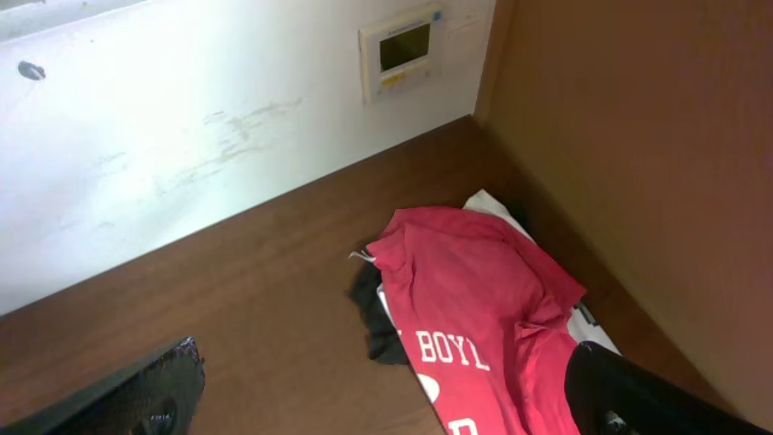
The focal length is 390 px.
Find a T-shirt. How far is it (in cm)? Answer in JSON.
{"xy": [481, 295], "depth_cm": 57.4}
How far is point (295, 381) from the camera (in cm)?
53.9
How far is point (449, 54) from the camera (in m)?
0.629
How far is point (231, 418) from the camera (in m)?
0.516
